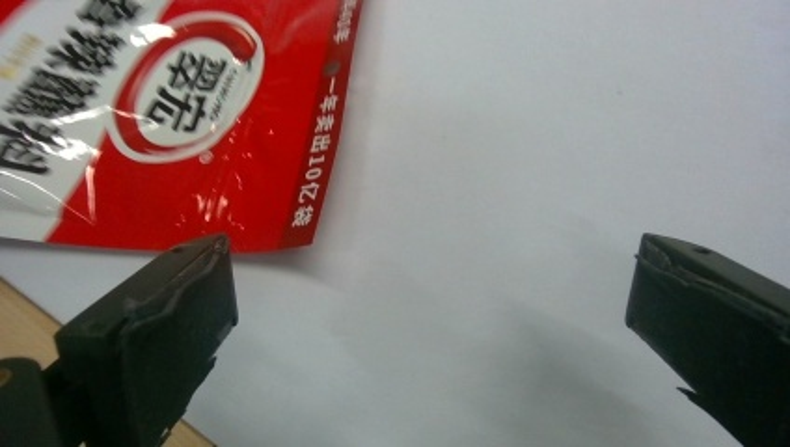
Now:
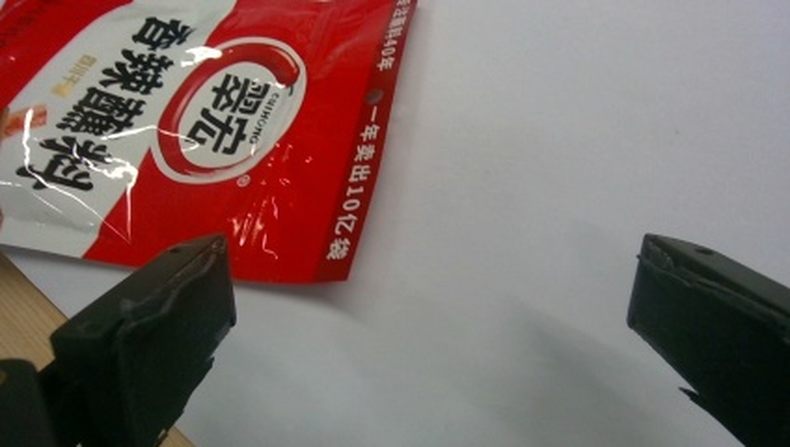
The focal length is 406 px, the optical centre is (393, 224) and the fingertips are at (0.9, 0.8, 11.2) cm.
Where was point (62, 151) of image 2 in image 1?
[11, 135]
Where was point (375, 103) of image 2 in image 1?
[333, 74]
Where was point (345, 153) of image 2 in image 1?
[305, 125]
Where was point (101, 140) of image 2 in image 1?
[52, 122]
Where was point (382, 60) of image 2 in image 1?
[338, 32]
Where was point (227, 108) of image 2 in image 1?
[184, 86]
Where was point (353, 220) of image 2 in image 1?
[315, 188]
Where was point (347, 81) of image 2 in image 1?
[304, 54]
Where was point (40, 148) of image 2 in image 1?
out of view
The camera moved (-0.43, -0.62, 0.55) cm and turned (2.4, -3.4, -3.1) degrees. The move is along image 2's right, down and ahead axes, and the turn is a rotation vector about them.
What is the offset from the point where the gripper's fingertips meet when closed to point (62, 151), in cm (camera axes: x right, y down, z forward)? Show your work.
Same point in image 1: (11, 135)
Lens distortion: small
With the camera's turn undone = (11, 135) rotated by (-2.4, 3.4, 3.1) degrees = (62, 138)
Parallax in y = 138 - 151 = -13 px
Pixels from centre = 138 - 224 = -86 px
Depth = (focal length * move down - pixels from centre * move ahead) / parallax = (406 * (-0.62) - (-86) * 0.55) / (-13) = (-251.72 - (-47.3)) / (-13) = -204.42 / (-13) = 15.7 cm
Right of the camera = (x - centre x) * depth / focal length = (62 - 393) * 15.7 / 406 = -12.8 cm
Down from the camera = (y - centre y) * depth / focal length = (151 - 224) * 15.7 / 406 = -2.8 cm
From the fingertips = (right, down, depth) - fingertips = (-12.8, -2.8, 15.7) - (0.9, 0.8, 11.2) = (-13.7, -3.6, 4.5) cm
Is that point where the fingertips would close? no
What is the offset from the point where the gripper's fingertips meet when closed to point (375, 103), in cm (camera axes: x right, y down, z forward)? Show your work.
Same point in image 1: (333, 74)
Lens distortion: small
With the camera's turn undone = (333, 74) rotated by (-2.4, 3.4, 3.1) degrees = (366, 92)
Parallax in y = 92 - 103 = -11 px
Pixels from centre = 92 - 224 = -132 px
Depth = (focal length * move down - pixels from centre * move ahead) / parallax = (406 * (-0.62) - (-132) * 0.55) / (-11) = (-251.72 - (-72.6)) / (-11) = -179.12 / (-11) = 16.3 cm
Right of the camera = (x - centre x) * depth / focal length = (375 - 393) * 16.3 / 406 = -0.7 cm
Down from the camera = (y - centre y) * depth / focal length = (103 - 224) * 16.3 / 406 = -4.9 cm
From the fingertips = (right, down, depth) - fingertips = (-0.7, -4.9, 16.3) - (0.9, 0.8, 11.2) = (-1.6, -5.7, 5.1) cm
Is that point where the fingertips would close? no
